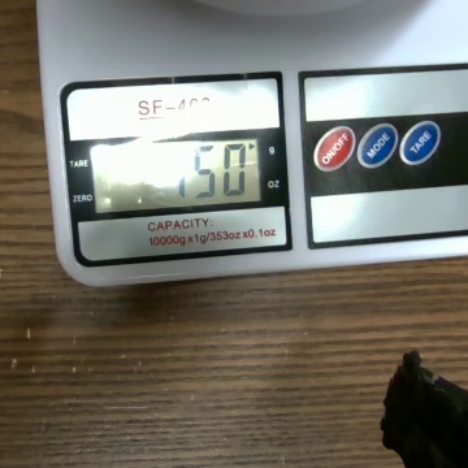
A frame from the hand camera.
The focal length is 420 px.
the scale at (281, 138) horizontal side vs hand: Right.
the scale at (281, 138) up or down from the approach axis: Up.
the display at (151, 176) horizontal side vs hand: Left.
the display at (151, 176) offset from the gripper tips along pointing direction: 54 millimeters.
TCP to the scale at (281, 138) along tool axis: 62 millimeters.
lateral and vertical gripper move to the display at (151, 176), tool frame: 13 millimeters to the left and 31 millimeters up.
